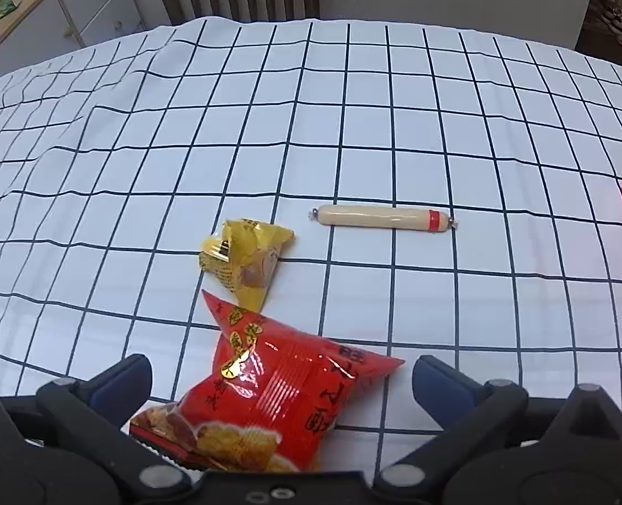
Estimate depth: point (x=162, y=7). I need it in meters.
0.961 meters.
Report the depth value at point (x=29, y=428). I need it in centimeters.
I'd say 6.9 centimeters.
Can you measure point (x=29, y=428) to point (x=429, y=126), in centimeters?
I get 30.9 centimeters.
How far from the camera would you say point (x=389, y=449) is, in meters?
Depth: 0.191 meters.
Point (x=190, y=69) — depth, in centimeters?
Somewhere near 36.0 centimeters.
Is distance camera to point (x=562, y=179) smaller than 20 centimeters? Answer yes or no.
no
